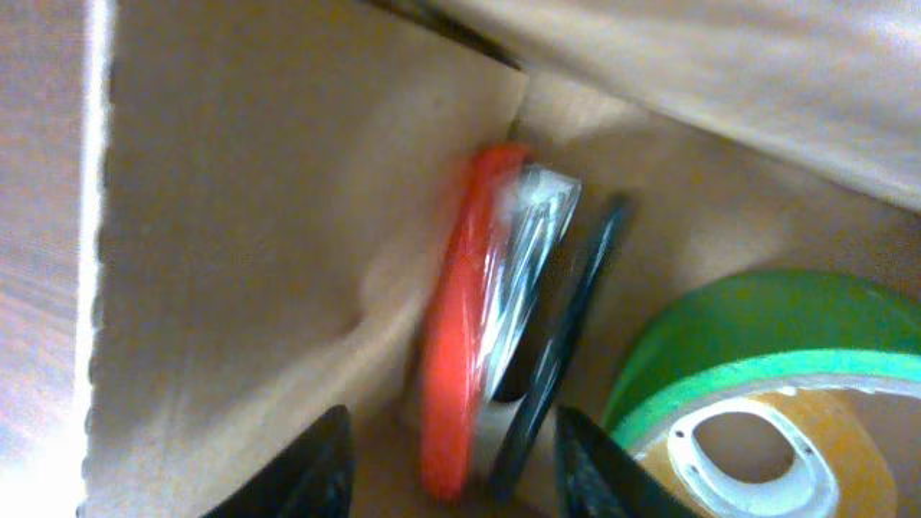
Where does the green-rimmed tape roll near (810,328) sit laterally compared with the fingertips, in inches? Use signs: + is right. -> +2.4
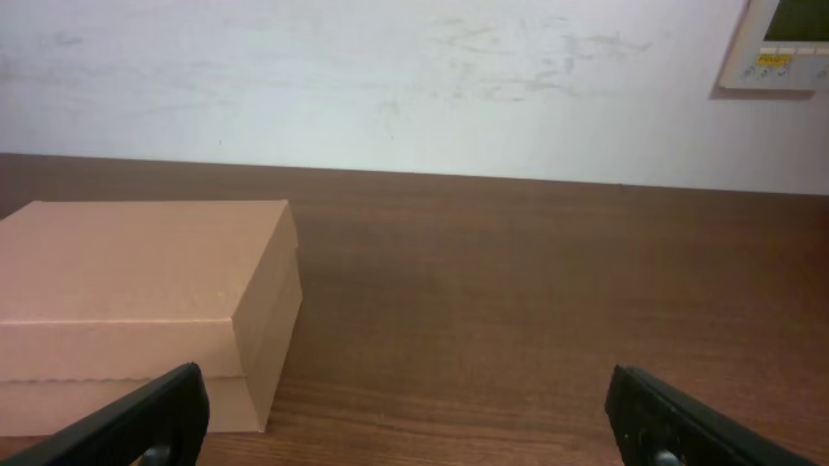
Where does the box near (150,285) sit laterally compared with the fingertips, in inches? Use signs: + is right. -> -5.8
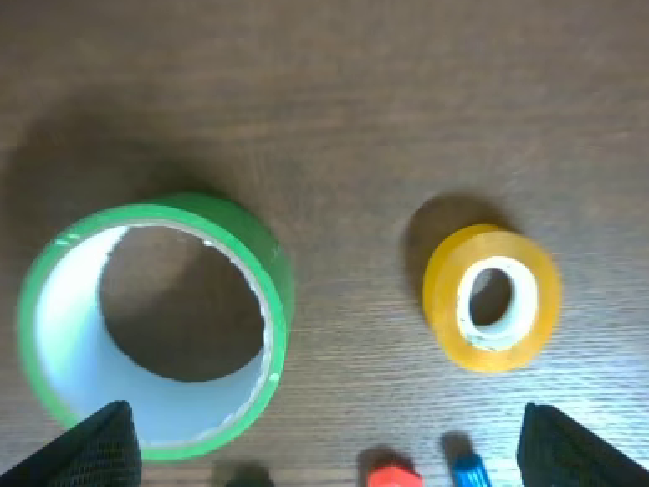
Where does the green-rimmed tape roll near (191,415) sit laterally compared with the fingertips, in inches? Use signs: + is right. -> -2.1
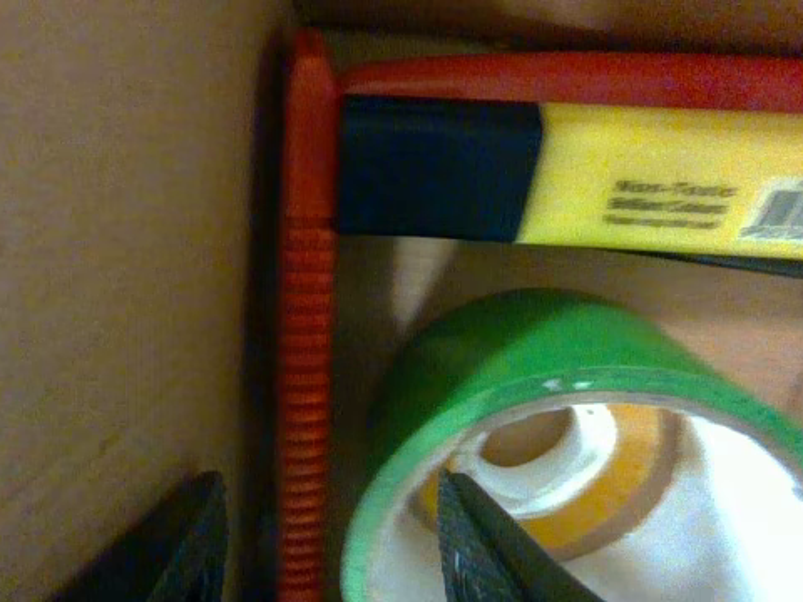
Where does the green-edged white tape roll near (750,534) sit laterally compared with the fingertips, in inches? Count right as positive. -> +3.5
